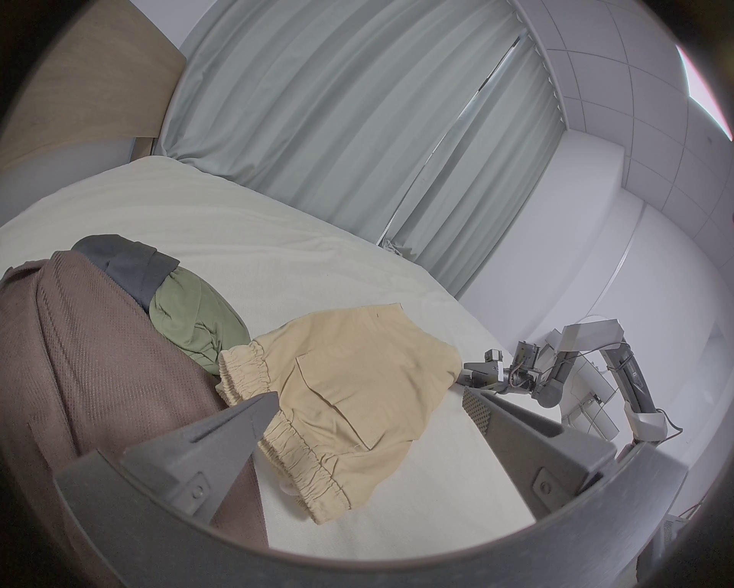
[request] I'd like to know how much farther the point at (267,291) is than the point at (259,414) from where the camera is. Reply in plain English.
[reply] The point at (267,291) sits 24.2 cm further back.
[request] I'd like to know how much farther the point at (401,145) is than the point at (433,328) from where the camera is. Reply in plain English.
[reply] The point at (401,145) sits 39.7 cm further back.
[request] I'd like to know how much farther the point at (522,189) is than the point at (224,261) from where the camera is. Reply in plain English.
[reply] The point at (522,189) sits 126.5 cm further back.
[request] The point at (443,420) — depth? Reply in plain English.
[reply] Maybe 28.9 cm.
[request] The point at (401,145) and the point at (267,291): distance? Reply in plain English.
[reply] I get 118.3 cm.
